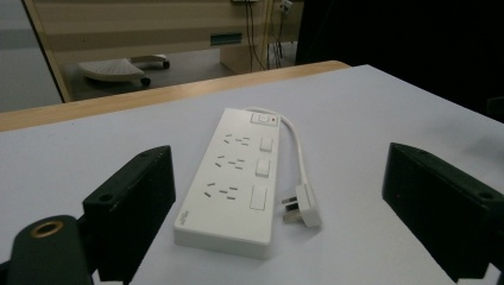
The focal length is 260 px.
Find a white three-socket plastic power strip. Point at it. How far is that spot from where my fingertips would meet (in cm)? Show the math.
Where the fingertips would meet: at (274, 159), depth ≈ 11.4 cm
White three-socket plastic power strip: at (234, 178), depth ≈ 27.5 cm
Forward = object depth - fingertip depth = 27.5 - 11.4 = 16.1 cm
Right of the fingertips ≈ -2.8 cm
Down from the fingertips ≈ 3.1 cm
Straight-line distance = sqrt(forward^2 + right^2 + down^2) = sqrt(16.1^2 + (-2.8)^2 + 3.1^2) = 16.6 cm
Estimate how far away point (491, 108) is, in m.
0.385
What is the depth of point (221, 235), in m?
0.221
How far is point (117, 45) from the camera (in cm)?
126.2
